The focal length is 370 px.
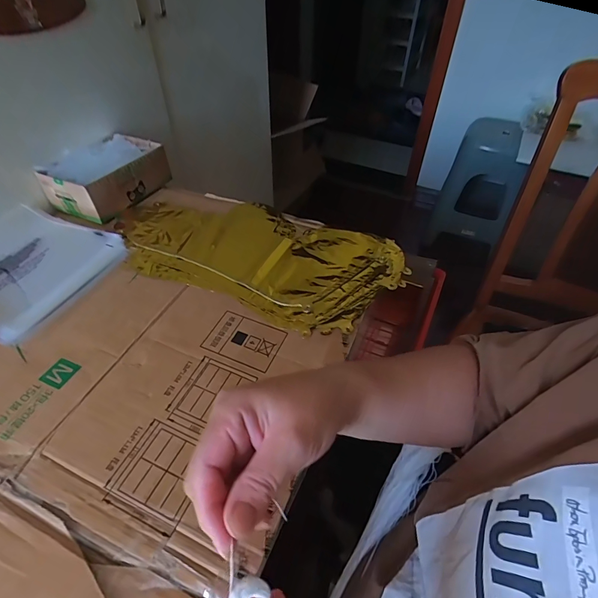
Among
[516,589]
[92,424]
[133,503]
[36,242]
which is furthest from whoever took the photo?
[36,242]

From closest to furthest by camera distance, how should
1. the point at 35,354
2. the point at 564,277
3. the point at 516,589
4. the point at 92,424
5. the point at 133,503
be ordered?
1. the point at 516,589
2. the point at 133,503
3. the point at 92,424
4. the point at 35,354
5. the point at 564,277

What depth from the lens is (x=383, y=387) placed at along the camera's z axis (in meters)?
0.277

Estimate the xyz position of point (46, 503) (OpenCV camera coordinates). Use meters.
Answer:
(-0.230, 0.187, 0.332)

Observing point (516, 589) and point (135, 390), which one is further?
point (135, 390)

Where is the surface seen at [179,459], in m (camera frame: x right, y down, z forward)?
(-0.118, 0.159, 0.363)

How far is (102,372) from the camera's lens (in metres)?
0.427

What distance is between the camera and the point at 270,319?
491 mm

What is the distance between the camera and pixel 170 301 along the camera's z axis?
503 millimetres

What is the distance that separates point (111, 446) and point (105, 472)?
0.025 meters

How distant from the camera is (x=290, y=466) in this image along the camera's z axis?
0.666 feet

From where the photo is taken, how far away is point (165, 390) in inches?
16.28

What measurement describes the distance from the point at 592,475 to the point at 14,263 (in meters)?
0.710

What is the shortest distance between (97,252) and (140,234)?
0.243 feet

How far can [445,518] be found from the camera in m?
0.306

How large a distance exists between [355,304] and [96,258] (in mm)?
397

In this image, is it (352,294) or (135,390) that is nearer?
(135,390)

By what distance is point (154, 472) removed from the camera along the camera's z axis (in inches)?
13.89

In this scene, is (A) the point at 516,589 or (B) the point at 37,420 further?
(B) the point at 37,420

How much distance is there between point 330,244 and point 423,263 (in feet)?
1.524

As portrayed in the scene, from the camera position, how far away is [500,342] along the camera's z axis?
0.320 metres

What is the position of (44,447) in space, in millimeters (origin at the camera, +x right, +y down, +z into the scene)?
(-255, 149, 365)

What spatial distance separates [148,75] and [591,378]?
908 mm
